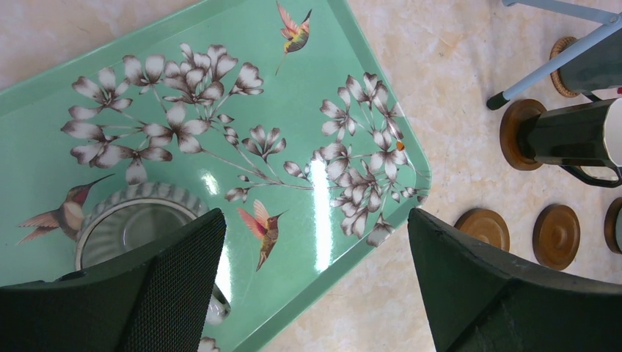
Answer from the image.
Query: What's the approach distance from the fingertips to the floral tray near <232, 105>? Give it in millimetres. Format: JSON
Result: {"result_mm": 171}
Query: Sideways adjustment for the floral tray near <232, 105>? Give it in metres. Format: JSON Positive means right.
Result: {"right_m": -0.083}
